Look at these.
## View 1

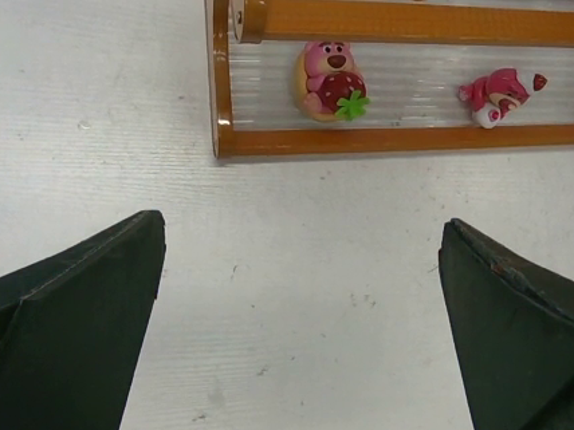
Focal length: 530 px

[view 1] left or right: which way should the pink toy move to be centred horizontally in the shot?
left
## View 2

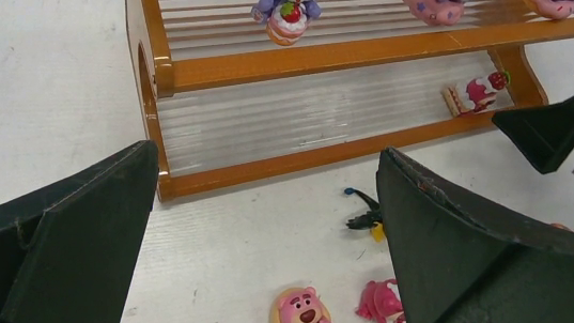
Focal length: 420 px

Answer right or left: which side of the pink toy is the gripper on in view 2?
left
